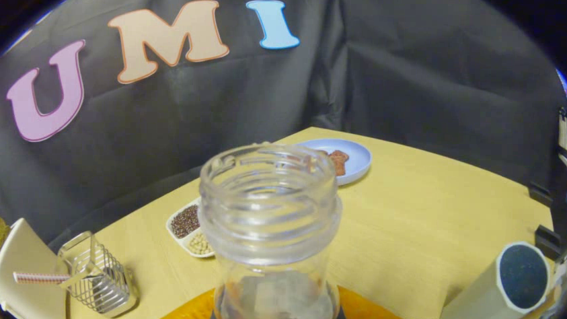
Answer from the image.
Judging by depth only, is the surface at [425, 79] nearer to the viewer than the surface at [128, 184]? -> no
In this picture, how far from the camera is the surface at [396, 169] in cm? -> 41.9 centimeters
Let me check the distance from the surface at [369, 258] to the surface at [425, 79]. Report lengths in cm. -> 88.6 centimeters
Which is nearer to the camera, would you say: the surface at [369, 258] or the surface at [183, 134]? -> the surface at [369, 258]
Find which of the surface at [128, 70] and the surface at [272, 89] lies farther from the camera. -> the surface at [272, 89]
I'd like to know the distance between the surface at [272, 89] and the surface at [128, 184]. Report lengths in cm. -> 55.9 centimeters
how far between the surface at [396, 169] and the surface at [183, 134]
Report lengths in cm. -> 54.5 centimeters
